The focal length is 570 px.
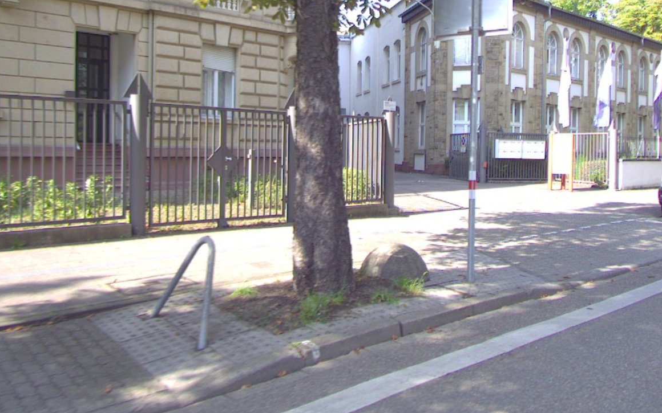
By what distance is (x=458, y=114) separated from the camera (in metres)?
25.9

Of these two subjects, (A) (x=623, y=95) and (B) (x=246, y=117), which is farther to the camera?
(A) (x=623, y=95)

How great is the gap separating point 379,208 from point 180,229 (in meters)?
4.34

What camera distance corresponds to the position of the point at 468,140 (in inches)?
856

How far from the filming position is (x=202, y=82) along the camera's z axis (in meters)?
16.0

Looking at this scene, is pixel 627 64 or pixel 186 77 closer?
pixel 186 77

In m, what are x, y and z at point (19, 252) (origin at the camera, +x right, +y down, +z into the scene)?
(-3.89, 0.54, 7.07)

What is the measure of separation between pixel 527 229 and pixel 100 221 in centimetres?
730

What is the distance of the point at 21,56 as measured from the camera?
40.6 ft

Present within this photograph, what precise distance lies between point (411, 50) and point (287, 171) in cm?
1358

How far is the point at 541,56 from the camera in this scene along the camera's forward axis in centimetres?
2663

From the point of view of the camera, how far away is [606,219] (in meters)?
12.3

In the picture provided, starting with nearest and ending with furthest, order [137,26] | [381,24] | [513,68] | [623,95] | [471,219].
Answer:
1. [381,24]
2. [471,219]
3. [137,26]
4. [513,68]
5. [623,95]

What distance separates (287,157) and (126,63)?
5.55 m

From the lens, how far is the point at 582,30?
95.6ft

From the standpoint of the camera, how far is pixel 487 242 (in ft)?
29.8

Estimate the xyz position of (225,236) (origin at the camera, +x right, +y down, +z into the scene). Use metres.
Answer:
(-1.61, 0.43, 8.67)

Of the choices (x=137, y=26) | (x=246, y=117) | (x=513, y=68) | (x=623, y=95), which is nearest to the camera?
(x=246, y=117)

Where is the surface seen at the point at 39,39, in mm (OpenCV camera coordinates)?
(-6697, -3681, 12561)

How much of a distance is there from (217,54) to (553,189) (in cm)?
1097

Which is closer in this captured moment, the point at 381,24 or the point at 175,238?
the point at 381,24

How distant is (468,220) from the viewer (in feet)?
36.9

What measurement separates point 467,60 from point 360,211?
15976mm
